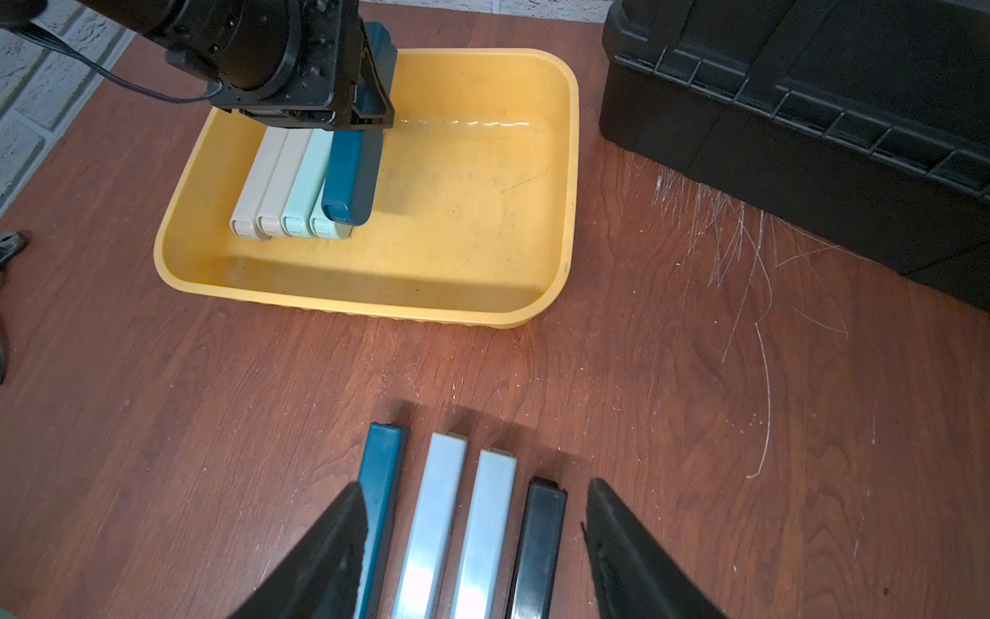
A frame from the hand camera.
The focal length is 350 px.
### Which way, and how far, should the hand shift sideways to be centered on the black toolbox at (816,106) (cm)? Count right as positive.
21.5

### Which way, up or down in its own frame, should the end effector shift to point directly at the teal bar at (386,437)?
down

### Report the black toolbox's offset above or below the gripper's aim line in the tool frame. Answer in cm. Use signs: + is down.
-9.5

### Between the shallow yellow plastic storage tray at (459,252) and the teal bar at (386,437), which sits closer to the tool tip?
teal bar

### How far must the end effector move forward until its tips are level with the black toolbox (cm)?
19.3

